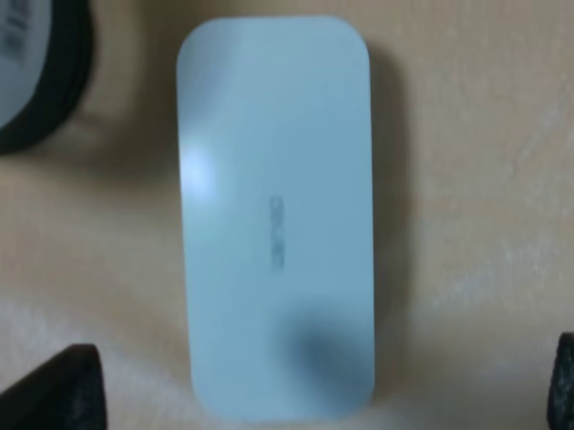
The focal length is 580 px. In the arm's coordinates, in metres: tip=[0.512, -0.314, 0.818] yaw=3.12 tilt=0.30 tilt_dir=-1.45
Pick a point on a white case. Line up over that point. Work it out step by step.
White case: at (274, 216)
Where the gripper would land: (328, 309)
Offset right in the picture: about -0.017 m
Offset up in the picture: about 0.030 m
Picture right, in the arm's axes = (cos(yaw), sin(yaw)) = (cos(3.12), sin(3.12)) = (-1.000, 0.022)
Picture up, in the arm's axes = (-sin(yaw), cos(yaw)) = (-0.022, -1.000)
Move = offset right * picture right + offset up * picture up = -0.017 * (-1.000, 0.022) + 0.030 * (-0.022, -1.000) = (0.016, -0.030) m
Target = tip + move = (0.512, -0.314) + (0.016, -0.030) = (0.528, -0.344) m
Length of the move = sqrt(0.016^2 + (-0.030)^2) = 0.034 m
Lined up already (within 0.02 m)? 0.034 >= 0.02, so no
